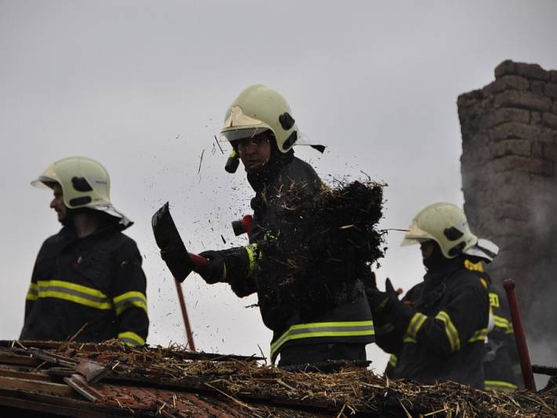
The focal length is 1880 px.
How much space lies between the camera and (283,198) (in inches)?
411

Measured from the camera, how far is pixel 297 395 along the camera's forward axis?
774cm

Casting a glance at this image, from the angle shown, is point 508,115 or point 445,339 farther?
point 508,115

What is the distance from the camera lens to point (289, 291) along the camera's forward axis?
10.2 meters

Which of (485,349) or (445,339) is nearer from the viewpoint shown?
(445,339)

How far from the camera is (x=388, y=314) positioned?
44.5 feet

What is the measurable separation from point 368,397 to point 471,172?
13.2 meters

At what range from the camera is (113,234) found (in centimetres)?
1411

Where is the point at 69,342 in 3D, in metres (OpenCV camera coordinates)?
(-0.94, 0.60, 8.42)

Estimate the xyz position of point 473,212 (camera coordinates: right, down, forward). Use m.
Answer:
(2.14, 0.03, 20.72)

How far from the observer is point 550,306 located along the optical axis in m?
20.2

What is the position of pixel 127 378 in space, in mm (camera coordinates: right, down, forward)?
(-583, 651, 7247)

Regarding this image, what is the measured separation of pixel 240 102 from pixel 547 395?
281 centimetres

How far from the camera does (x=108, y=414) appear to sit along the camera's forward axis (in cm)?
664

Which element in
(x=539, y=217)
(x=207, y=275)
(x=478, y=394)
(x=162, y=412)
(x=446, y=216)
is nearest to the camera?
(x=162, y=412)

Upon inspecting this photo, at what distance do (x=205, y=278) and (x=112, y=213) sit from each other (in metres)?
3.69

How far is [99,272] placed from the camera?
13.4m

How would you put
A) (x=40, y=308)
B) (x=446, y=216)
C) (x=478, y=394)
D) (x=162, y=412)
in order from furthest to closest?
(x=446, y=216), (x=40, y=308), (x=478, y=394), (x=162, y=412)

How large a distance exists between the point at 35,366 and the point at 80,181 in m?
6.97

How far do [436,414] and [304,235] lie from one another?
2359 mm

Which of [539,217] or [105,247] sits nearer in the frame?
[105,247]

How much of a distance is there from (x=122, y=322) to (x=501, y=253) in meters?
7.71

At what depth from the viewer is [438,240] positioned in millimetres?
15748
